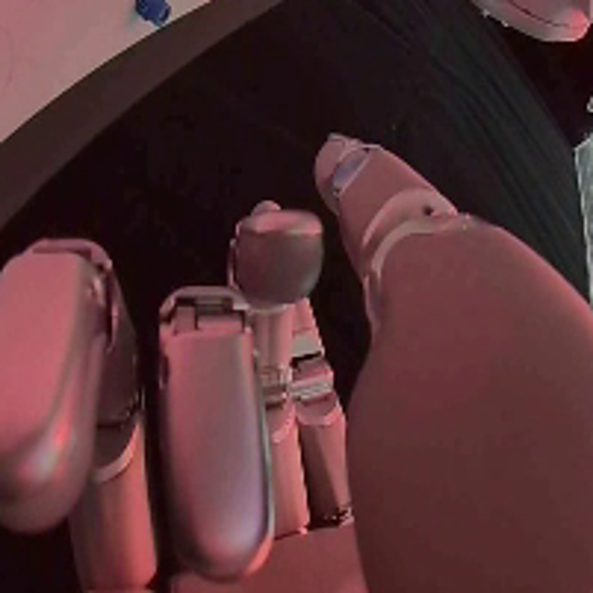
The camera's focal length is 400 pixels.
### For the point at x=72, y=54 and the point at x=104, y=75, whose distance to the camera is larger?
The point at x=104, y=75.

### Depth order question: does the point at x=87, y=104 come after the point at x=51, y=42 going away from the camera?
Yep.

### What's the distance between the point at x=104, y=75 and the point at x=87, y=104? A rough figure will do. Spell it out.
Twenty-four millimetres.

